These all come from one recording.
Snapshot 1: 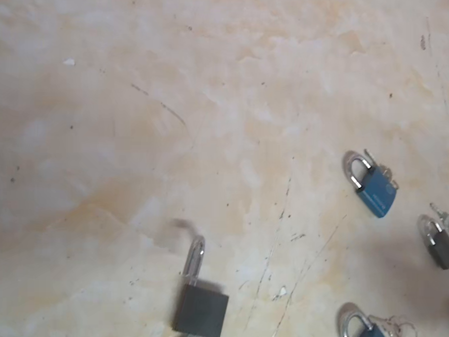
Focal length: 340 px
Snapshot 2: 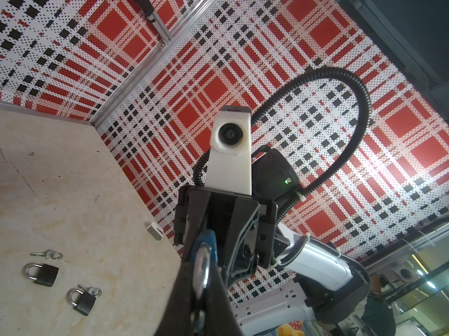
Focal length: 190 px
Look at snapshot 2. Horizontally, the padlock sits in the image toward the left.
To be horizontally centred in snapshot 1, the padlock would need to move left.
